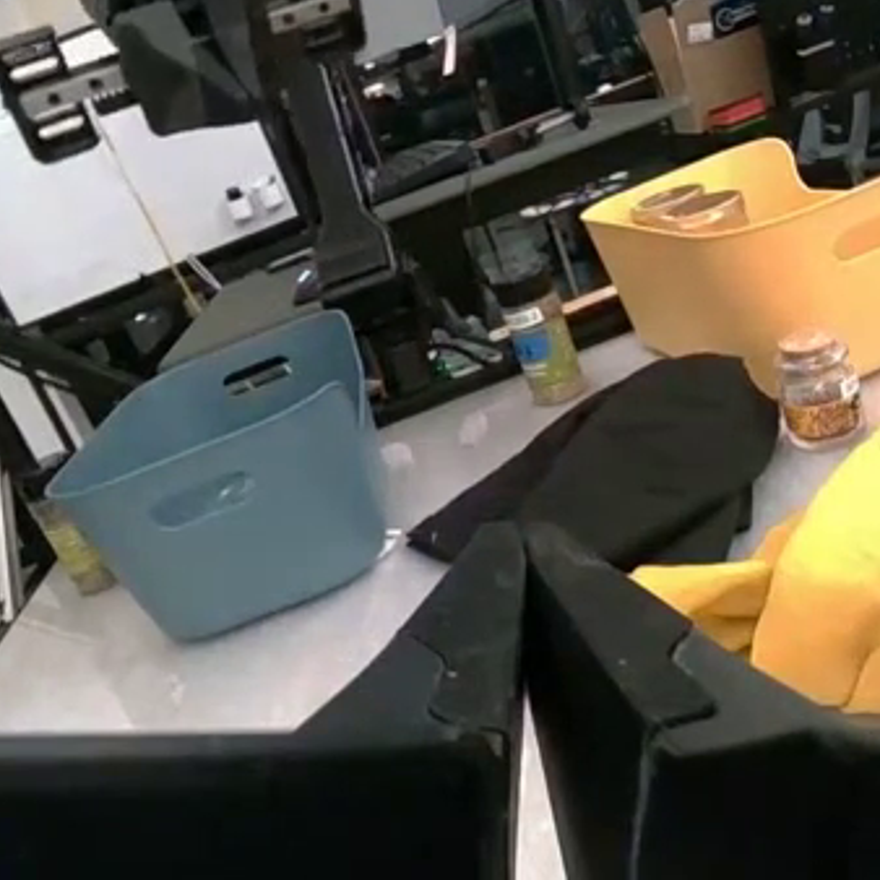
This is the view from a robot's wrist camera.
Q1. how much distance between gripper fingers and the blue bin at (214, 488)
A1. Roughly 0.38 m

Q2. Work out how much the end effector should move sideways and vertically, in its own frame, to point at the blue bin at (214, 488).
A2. Left: 0.14 m and down: 0.15 m

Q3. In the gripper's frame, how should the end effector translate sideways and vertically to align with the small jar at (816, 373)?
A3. Right: 0.18 m and down: 0.08 m

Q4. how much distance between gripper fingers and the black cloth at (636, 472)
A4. Roughly 0.34 m

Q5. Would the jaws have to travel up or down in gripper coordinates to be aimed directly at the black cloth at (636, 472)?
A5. Down

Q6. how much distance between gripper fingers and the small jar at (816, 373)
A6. Roughly 0.39 m

